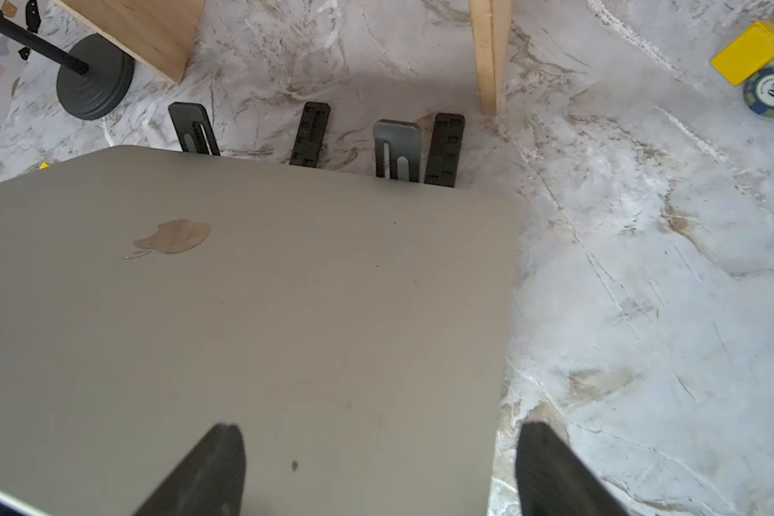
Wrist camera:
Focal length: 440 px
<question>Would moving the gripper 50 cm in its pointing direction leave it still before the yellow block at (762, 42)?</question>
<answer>nope</answer>
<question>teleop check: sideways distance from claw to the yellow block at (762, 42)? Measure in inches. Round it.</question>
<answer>12 in to the right</answer>
